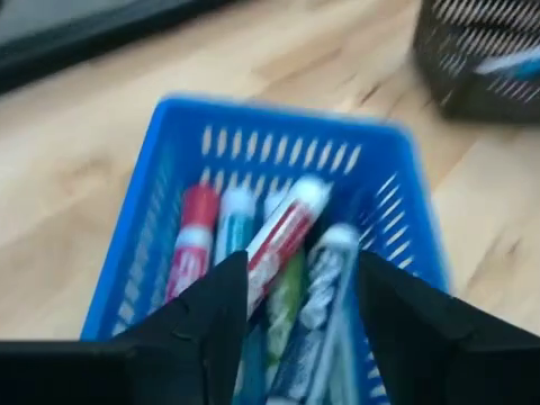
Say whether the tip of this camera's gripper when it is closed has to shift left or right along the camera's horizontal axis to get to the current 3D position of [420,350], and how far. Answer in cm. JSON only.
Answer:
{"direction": "right", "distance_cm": 1.9}

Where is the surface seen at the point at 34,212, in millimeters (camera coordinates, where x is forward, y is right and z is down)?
(181, -118, 5)

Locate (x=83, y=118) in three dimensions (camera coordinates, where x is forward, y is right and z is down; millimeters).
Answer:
(220, -113, -51)

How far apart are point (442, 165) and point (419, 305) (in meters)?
0.193

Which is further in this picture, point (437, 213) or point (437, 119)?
point (437, 119)

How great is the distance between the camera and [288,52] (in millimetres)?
289

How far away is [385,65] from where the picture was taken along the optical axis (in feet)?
0.974

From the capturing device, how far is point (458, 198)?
0.737ft

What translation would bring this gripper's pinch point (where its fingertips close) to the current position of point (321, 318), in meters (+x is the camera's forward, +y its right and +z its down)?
(0.023, 0.008, 0.022)

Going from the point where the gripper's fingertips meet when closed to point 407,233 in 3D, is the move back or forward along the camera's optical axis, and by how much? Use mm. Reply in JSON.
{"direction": "forward", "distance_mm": 36}

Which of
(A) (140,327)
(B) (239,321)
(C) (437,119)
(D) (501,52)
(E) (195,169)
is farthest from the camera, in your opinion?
(D) (501,52)

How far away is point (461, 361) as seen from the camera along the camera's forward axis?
0.189ft

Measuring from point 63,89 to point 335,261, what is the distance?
203 millimetres

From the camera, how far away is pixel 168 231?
16.1cm

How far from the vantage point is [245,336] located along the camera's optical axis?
142 mm

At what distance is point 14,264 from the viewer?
16.5 cm

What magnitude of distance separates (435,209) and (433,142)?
59mm

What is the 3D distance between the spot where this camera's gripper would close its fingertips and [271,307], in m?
0.042

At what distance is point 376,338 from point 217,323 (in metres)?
0.045

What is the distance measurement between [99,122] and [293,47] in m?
0.161

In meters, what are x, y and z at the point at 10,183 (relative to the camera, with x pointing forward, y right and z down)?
(0.188, -0.135, -0.010)

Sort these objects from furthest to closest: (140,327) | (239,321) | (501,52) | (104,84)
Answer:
(501,52)
(104,84)
(239,321)
(140,327)

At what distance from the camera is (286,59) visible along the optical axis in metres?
0.283

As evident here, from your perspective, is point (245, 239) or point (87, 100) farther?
point (87, 100)

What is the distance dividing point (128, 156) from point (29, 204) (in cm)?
5.5

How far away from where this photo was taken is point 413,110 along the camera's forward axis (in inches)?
10.58
